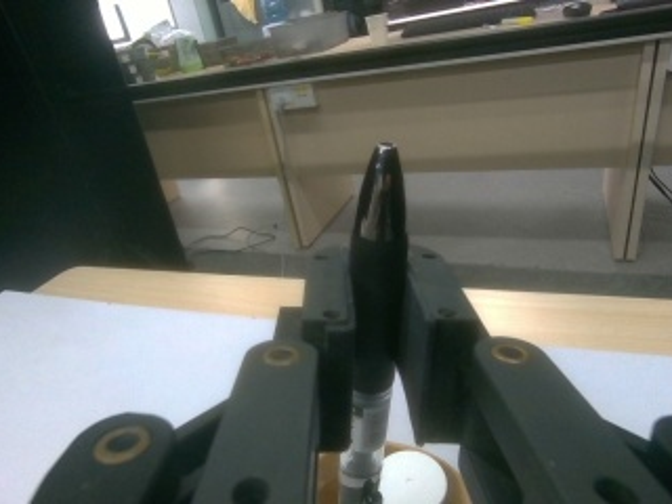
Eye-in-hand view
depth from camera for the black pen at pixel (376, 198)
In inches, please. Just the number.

3.4

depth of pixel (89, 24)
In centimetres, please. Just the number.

123.0

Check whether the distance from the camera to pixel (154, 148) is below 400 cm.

Yes.

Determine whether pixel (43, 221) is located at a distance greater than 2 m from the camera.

No.

